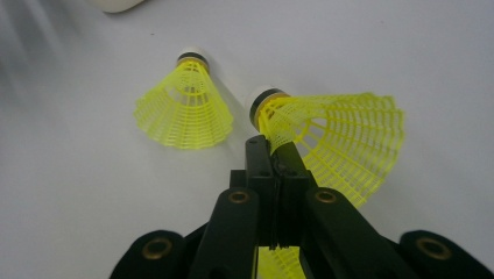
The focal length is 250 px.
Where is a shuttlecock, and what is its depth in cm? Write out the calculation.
Location: (182, 114)
Edge pixels: (161, 81), (224, 139)
Apparent span = sqrt((224 - 161)^2 + (139 - 81)^2) = 86 px
Physical span ≈ 7.1 cm
Depth = focal length * physical span / apparent span = 250 * 7.1 / 86 = 20.6 cm
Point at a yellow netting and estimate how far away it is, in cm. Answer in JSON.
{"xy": [352, 136], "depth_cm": 16.1}
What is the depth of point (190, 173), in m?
0.194
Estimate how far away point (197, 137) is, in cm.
20.2
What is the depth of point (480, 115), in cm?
18.6
